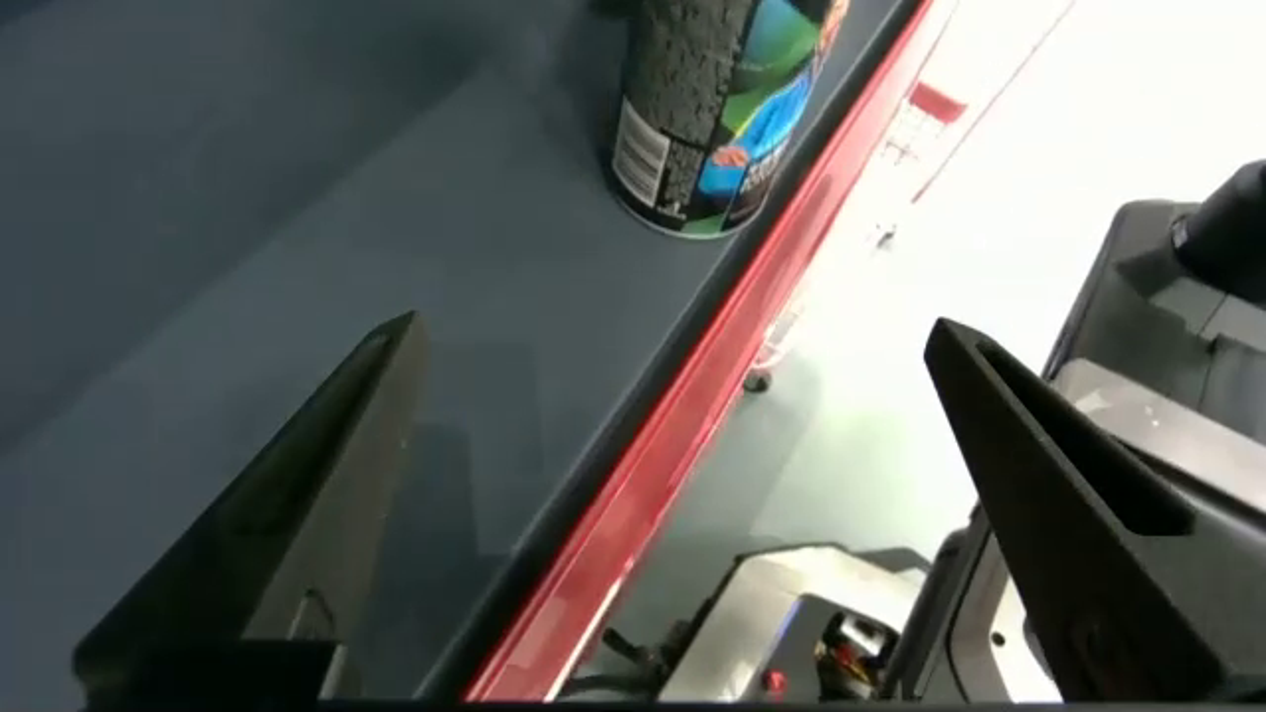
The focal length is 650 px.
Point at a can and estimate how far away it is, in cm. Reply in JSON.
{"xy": [723, 66], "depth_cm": 18.6}
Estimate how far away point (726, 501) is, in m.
1.212
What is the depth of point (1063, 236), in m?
1.643
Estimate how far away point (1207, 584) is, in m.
0.073
